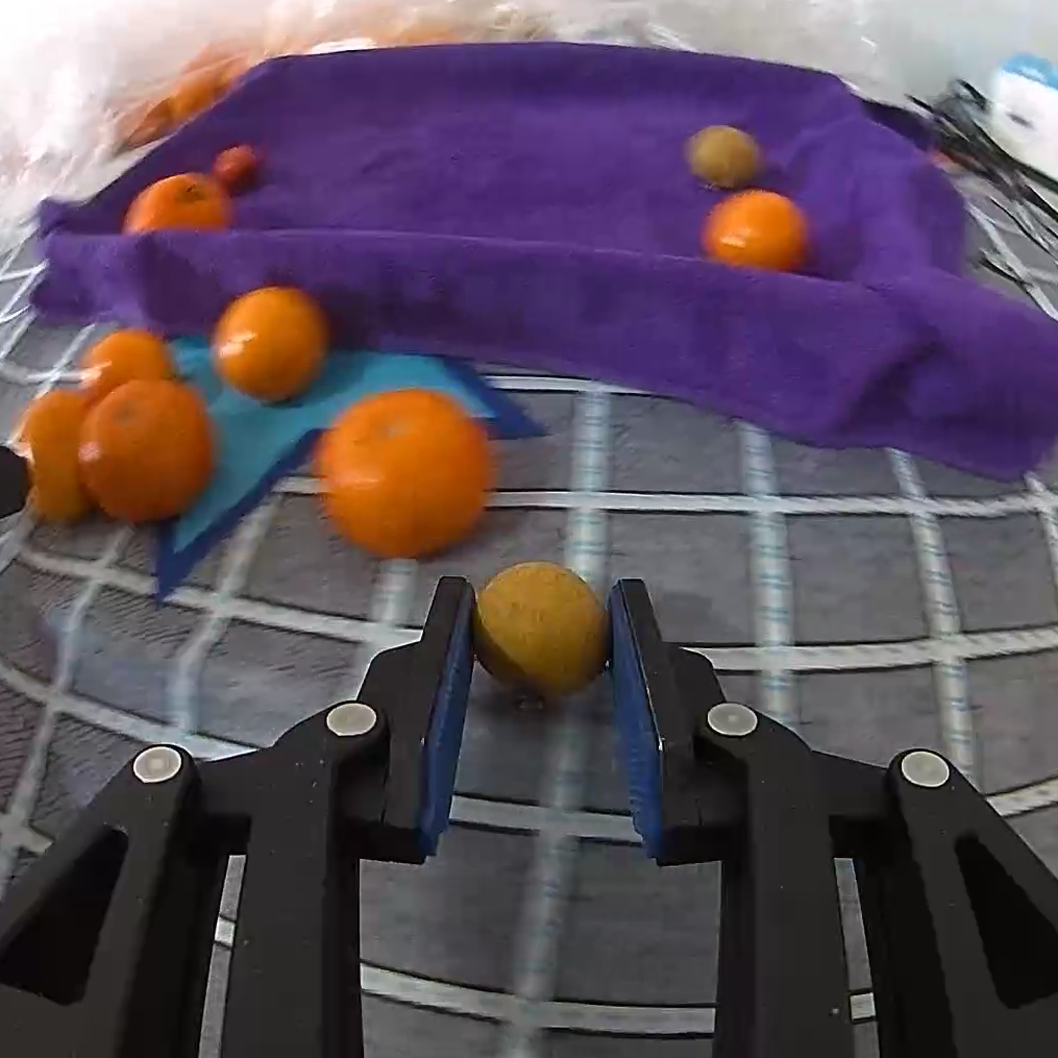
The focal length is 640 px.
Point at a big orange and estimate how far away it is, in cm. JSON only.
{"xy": [403, 465], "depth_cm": 13.4}
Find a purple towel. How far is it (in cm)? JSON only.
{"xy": [478, 202], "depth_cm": 24.4}
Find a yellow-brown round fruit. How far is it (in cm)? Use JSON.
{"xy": [542, 630], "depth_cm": 10.4}
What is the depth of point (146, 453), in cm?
14.4
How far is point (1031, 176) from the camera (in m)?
0.279
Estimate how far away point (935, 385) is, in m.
0.140
